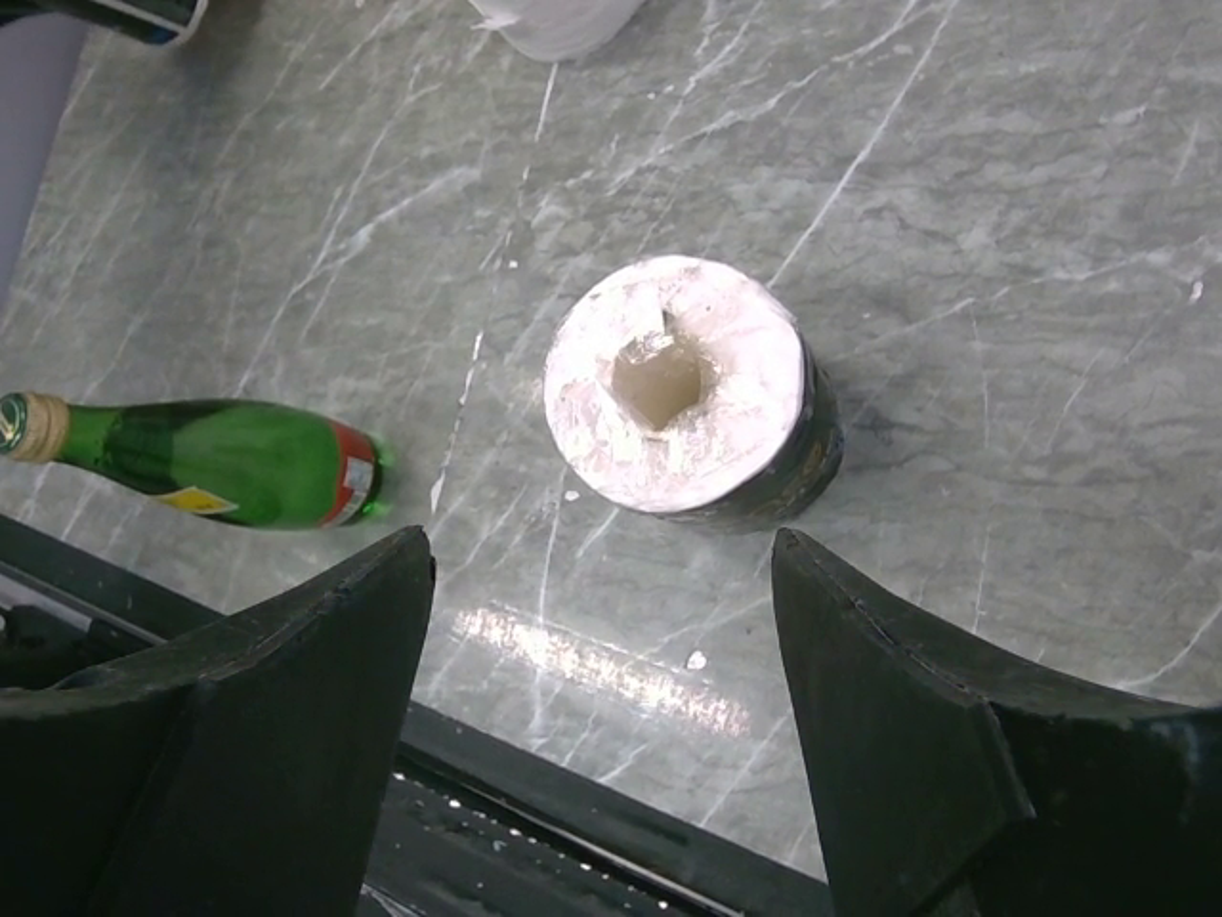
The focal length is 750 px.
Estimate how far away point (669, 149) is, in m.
0.409
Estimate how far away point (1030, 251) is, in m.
0.329
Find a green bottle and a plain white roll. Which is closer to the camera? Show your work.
Green bottle: pixel (239, 463), depth ≈ 36.2 cm
Plain white roll: pixel (680, 467), depth ≈ 26.5 cm
Depths: 26.5 < 36.2
Closer to the camera: plain white roll
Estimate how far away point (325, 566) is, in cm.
46.0
